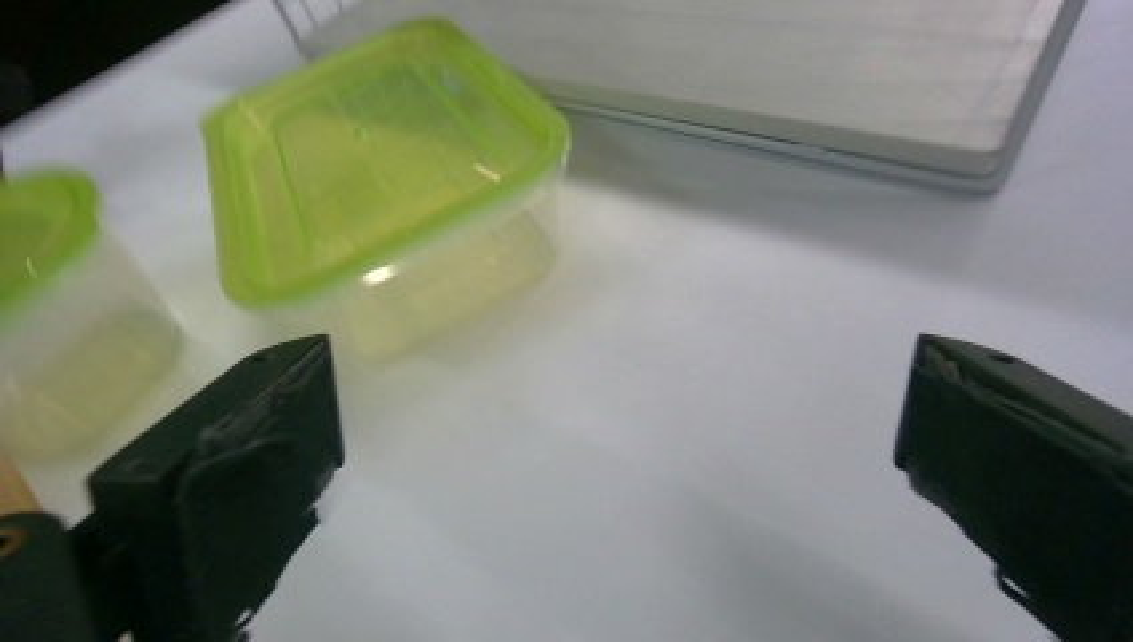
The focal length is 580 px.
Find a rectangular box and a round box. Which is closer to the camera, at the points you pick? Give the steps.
Rectangular box: pixel (388, 172), depth ≈ 26.2 cm
Round box: pixel (41, 292), depth ≈ 16.8 cm
Depths: 16.8 < 26.2
Answer: round box
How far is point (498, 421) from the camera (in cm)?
17.4
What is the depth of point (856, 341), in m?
0.166
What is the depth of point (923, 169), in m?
0.192
